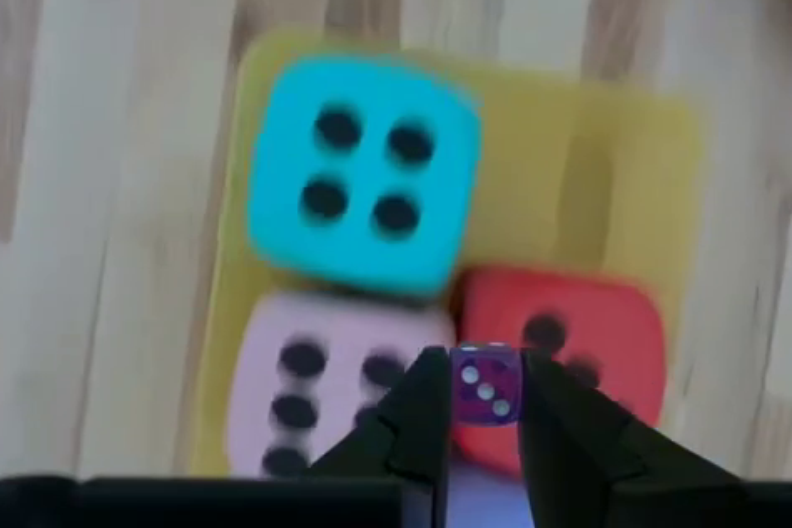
Suppose the blue die at pixel (366, 154) was accidentally set down in the tiny purple die at pixel (485, 365)'s spot. To return it, should it go right or left in this view?
(A) right
(B) left
B
First claim: the blue die at pixel (366, 154) is not nearer the camera than the tiny purple die at pixel (485, 365). Second claim: the tiny purple die at pixel (485, 365) is not nearer the camera than the blue die at pixel (366, 154). Which is mistaken, the first claim or the second claim?
(A) the first claim
(B) the second claim
B
Which way would a fan aimed from the blue die at pixel (366, 154) at the tiny purple die at pixel (485, 365) push the air, right or left as seen by the camera?
(A) right
(B) left
A
Sweeping your gaze down the frame from its upper edge, which would you notice first, the blue die at pixel (366, 154) or the tiny purple die at pixel (485, 365)?
(A) the tiny purple die
(B) the blue die
B
